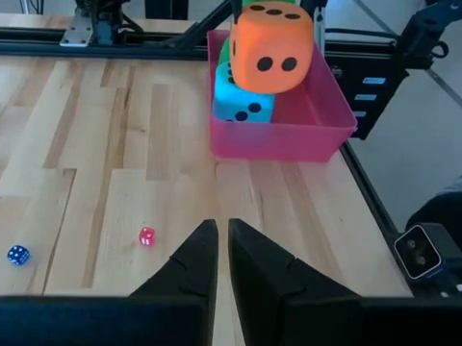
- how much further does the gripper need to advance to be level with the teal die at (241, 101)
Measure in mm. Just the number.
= 316
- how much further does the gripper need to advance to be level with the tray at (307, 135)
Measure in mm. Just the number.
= 287
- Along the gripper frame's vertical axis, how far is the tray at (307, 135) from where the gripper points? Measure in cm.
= down 2.9
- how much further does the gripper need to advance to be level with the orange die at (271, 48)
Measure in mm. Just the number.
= 272
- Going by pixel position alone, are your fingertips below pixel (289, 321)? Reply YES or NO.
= NO.
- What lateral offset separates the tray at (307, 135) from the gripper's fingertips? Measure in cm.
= right 12.9
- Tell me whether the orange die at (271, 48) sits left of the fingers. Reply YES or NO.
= NO.
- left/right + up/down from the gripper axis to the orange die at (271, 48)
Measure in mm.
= right 73, then up 71
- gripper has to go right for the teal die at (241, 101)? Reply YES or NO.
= YES.
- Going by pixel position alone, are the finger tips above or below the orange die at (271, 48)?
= Below.
